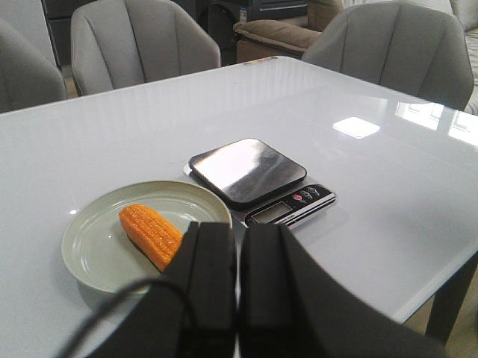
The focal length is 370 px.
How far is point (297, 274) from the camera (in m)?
0.081
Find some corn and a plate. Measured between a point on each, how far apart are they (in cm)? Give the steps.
Corn: pixel (154, 235), depth ≈ 41.0 cm
Plate: pixel (98, 253), depth ≈ 43.0 cm
Offset across the image ≈ 7.4 cm
Depth offset = 43.0 - 41.0 = 2.0 cm
Distance = √(offset across the image² + depth offset²) = √(7.4² + 2.0²) = 7.7 cm
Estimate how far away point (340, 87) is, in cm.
95.2
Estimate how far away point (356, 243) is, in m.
0.468
